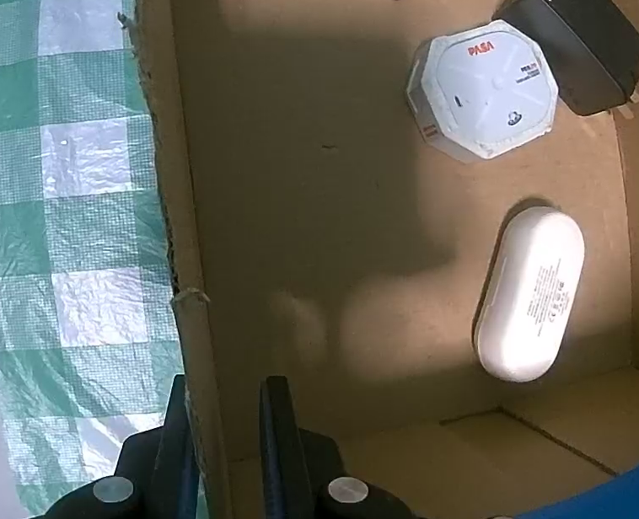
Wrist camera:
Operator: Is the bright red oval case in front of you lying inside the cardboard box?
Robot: There is an oval case lying in the cardboard box, but it is white, not bright red.
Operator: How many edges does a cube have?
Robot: A cube has 12 edges.
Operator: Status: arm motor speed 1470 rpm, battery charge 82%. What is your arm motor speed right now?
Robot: My arm motor speed is 1470 rpm.
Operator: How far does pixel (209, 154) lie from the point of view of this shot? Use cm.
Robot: 19.4
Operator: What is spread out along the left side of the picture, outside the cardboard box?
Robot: It is a green-and-white checked plastic cloth.
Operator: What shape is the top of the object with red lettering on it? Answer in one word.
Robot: Hexagon
